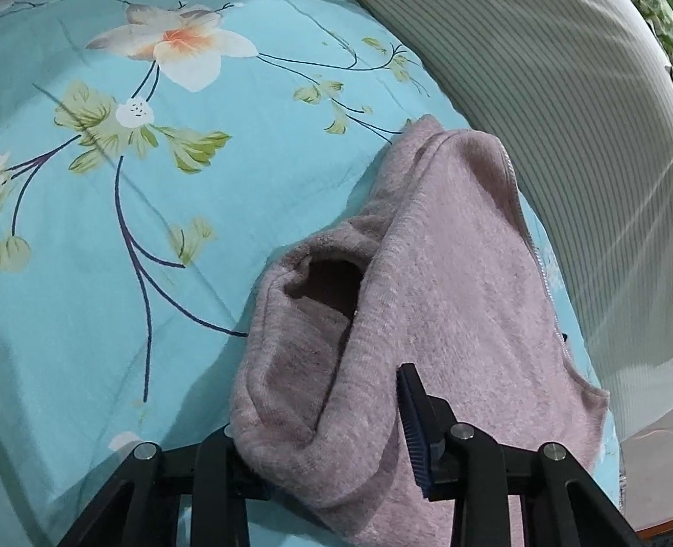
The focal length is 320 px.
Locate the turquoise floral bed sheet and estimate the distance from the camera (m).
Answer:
(102, 253), 0.083 m

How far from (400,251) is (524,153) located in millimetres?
338

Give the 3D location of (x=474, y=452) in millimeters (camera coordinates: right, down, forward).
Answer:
(35, 45, 65)

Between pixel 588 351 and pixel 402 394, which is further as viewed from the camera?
pixel 588 351

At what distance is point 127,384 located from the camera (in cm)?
7.5

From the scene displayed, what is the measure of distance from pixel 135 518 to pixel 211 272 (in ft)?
0.278

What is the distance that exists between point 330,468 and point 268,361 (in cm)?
4.1

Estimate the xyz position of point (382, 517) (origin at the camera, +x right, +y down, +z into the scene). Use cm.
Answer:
(1.6, 9.2, 9.2)

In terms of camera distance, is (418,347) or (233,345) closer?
(233,345)

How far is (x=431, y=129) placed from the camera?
0.221 metres

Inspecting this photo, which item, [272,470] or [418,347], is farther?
[418,347]

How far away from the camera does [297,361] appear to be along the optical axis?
108 mm

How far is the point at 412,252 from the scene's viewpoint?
132mm

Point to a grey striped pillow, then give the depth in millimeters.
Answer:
[562,125], 291 millimeters

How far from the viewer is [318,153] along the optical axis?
0.168 m

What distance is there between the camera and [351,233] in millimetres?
134

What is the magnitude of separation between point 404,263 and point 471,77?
328 mm

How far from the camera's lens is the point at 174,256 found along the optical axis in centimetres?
10.1

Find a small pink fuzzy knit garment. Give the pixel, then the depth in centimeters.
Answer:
(450, 284), 15.3 centimeters

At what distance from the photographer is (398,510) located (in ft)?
0.315
